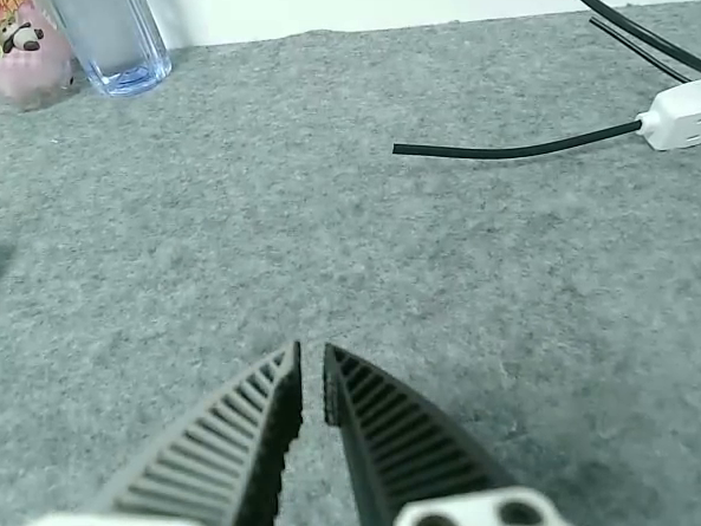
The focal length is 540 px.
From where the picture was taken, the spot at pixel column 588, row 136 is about 25 centimetres away.
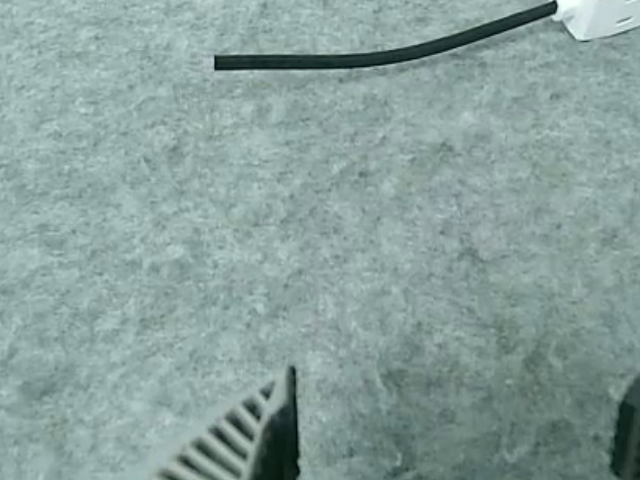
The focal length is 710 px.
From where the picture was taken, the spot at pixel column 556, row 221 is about 20 centimetres away.
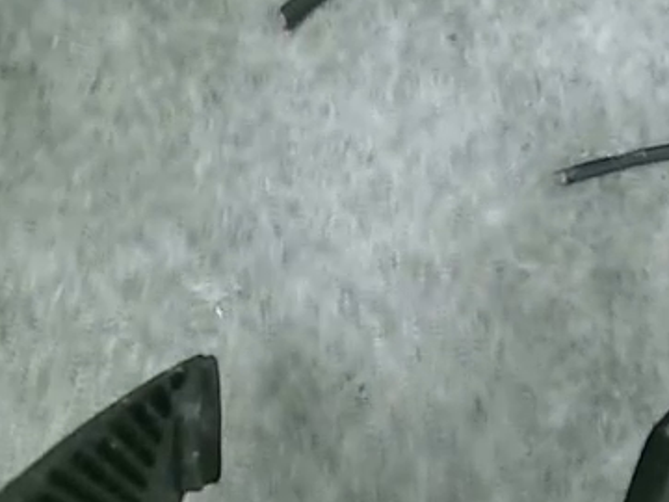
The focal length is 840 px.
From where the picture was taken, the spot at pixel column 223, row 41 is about 16 centimetres away.
